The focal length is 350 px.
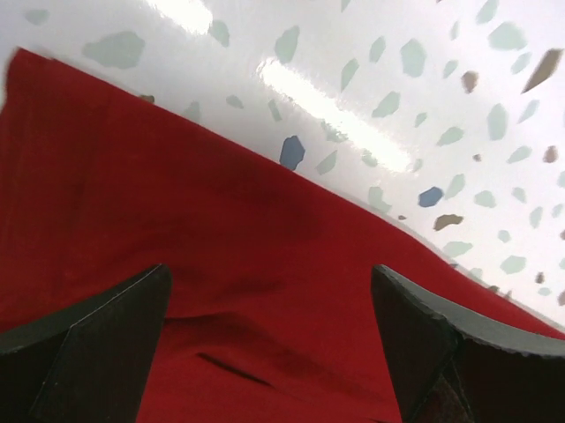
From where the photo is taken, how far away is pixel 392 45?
16.6 centimetres

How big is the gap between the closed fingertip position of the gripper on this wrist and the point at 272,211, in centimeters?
4.1

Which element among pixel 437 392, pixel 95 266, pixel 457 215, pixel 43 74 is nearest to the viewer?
pixel 437 392

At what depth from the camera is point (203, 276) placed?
181mm

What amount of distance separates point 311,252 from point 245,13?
0.122 meters

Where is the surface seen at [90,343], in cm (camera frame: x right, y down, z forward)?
(-5.0, 3.3, 8.6)

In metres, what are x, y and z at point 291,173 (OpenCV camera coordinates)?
(0.002, -0.021, 0.175)

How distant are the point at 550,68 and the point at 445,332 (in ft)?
0.615

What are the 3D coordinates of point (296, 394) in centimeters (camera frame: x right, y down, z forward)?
(0.5, 11.8, 22.3)

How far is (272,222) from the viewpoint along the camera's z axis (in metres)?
0.182

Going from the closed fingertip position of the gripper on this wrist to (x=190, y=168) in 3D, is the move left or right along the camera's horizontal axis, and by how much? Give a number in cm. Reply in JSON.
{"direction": "left", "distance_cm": 3.8}

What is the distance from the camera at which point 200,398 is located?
0.212m

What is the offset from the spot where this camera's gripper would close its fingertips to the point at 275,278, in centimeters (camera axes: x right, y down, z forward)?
(0.1, 1.2, 4.5)

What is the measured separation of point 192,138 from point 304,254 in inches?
3.38

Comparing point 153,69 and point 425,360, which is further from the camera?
point 153,69

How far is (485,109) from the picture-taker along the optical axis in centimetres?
18.9

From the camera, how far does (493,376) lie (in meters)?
0.062

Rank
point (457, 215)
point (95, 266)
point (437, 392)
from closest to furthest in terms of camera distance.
point (437, 392) < point (95, 266) < point (457, 215)

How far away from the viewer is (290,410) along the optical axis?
9.09 inches

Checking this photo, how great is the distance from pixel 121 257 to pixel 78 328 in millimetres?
95

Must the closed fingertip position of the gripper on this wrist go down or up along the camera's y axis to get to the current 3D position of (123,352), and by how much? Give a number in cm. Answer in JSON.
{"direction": "down", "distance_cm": 1.7}

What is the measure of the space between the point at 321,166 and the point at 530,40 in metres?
0.129

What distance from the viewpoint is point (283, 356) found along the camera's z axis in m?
0.212

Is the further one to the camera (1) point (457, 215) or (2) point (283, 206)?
(1) point (457, 215)

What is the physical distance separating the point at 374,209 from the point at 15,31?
183 mm

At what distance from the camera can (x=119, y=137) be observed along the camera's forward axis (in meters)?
0.152

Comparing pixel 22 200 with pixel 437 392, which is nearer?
pixel 437 392
